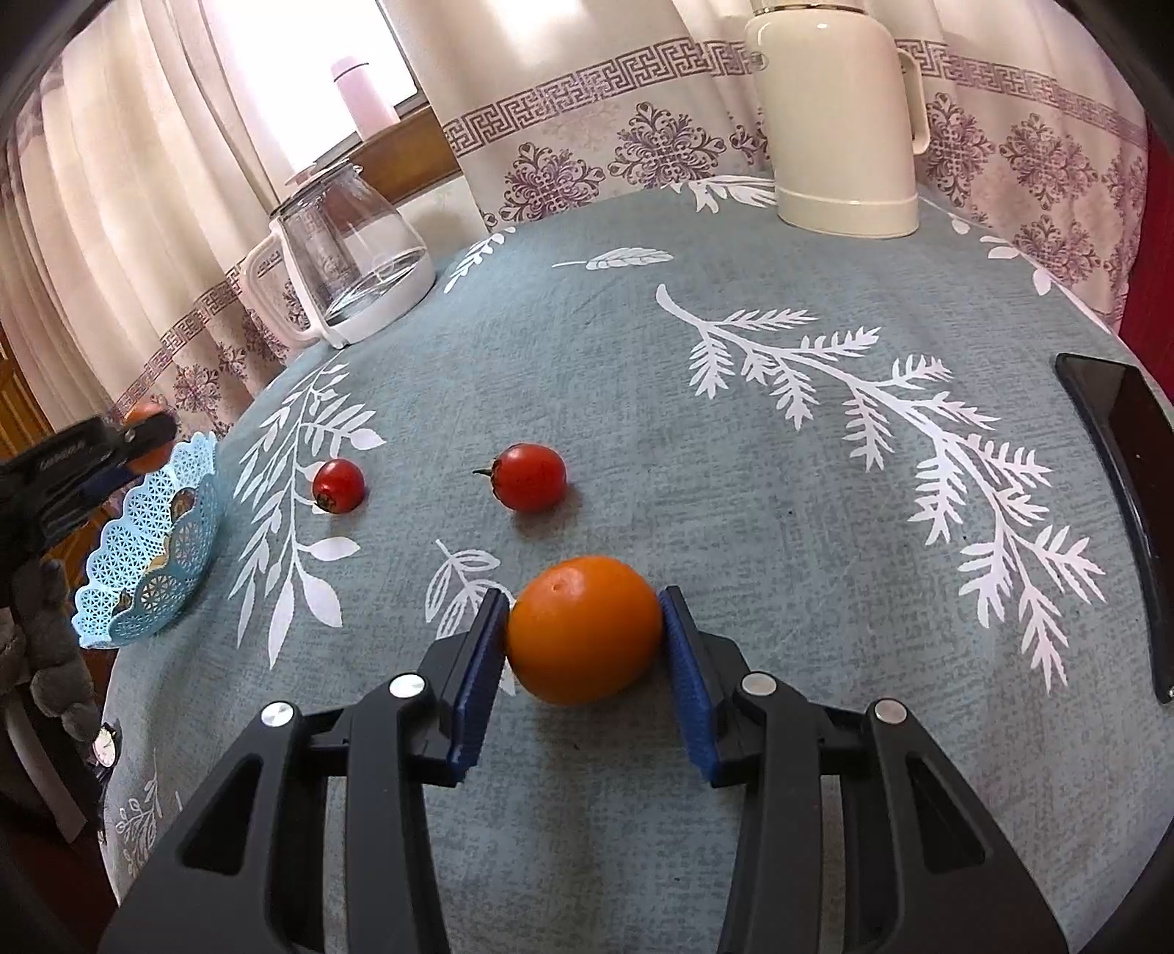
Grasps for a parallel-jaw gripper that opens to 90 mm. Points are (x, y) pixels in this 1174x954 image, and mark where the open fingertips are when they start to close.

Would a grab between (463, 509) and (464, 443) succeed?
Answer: No

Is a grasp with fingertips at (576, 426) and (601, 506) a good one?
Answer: No

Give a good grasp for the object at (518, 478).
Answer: [[492, 553], [568, 433]]

